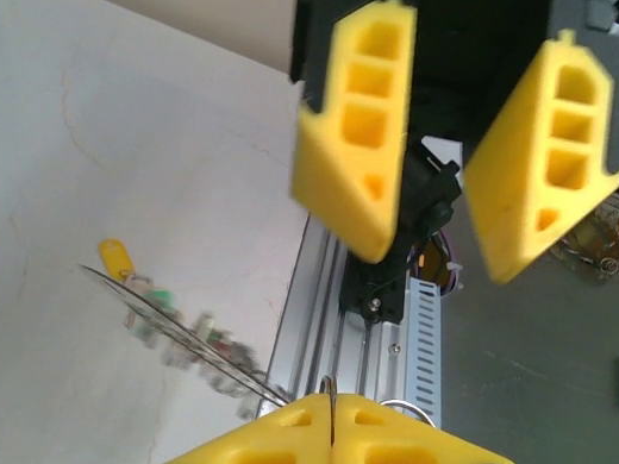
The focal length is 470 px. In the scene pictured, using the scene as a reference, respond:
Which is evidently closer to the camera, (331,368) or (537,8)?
(537,8)

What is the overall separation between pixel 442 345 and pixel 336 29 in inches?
17.26

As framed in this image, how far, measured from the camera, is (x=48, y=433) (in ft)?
1.10

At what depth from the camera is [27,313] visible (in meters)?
0.39

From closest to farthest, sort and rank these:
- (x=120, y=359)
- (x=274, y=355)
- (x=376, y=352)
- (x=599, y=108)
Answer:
(x=599, y=108), (x=120, y=359), (x=274, y=355), (x=376, y=352)

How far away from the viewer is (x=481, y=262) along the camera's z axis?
59.9 centimetres

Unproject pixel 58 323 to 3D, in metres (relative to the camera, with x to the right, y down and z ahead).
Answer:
(-0.206, 0.075, 0.389)

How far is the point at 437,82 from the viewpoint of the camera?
16.3 centimetres

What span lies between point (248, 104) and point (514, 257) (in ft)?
1.91

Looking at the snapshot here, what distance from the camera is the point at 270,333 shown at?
0.44m

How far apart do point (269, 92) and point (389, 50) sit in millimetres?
590

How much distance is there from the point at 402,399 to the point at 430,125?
336 mm

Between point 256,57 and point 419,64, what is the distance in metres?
0.65

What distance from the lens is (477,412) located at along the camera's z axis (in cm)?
45.8

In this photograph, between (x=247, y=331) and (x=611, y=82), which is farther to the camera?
(x=247, y=331)

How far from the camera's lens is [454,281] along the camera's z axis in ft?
1.83

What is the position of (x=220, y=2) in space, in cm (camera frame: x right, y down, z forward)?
(-13.1, -33.9, 70.3)

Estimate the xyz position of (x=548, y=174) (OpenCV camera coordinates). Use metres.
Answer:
(0.063, -0.015, 0.121)

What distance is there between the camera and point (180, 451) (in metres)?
0.35

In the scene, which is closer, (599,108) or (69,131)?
(599,108)

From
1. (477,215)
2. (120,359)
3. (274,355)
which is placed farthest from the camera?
(274,355)

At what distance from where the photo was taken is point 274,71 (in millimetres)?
723

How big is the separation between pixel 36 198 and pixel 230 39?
16.26 inches
